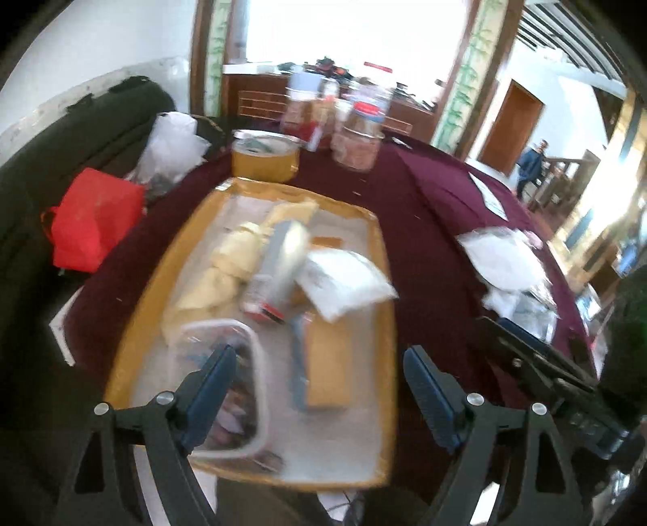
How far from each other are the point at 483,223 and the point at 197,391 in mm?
576

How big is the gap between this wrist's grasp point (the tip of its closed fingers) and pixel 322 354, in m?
0.05

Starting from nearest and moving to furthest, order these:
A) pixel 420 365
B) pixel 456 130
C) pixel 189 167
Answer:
pixel 420 365 < pixel 189 167 < pixel 456 130

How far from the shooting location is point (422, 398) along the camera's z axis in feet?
0.28

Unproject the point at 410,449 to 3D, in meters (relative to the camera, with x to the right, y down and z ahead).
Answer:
(0.074, 0.140, 0.159)

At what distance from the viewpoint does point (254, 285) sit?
19.5 centimetres

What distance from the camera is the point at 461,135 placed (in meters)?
1.14

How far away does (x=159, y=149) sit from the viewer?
2.191ft

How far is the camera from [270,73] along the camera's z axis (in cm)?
102.1

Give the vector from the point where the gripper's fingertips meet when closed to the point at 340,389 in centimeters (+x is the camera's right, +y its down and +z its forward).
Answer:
(1.5, 4.4, 3.4)

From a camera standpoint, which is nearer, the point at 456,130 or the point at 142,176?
the point at 142,176

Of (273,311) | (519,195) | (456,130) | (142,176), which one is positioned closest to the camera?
(273,311)

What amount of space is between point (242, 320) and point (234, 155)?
0.910 feet

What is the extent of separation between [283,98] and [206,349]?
54.11 inches

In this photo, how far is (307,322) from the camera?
7.64 inches

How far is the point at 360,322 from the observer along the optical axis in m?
0.23

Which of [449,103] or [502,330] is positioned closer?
[502,330]

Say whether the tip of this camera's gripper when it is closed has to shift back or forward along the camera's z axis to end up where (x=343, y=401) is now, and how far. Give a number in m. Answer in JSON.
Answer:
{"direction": "forward", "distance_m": 0.030}

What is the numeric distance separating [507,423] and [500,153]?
5.14 meters

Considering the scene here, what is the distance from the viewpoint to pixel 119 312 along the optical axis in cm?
18.1

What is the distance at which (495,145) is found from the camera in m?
3.22

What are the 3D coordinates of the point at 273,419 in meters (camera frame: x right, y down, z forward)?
(-0.033, 0.100, 0.155)

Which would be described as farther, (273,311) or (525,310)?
(525,310)

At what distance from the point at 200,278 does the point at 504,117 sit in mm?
5142

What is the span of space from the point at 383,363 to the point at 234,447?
0.413 ft

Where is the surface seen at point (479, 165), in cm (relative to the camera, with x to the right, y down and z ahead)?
(279.7, -198.8, 337.2)

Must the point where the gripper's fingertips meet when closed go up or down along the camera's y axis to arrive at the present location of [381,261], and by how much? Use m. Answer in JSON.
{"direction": "up", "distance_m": 0.052}
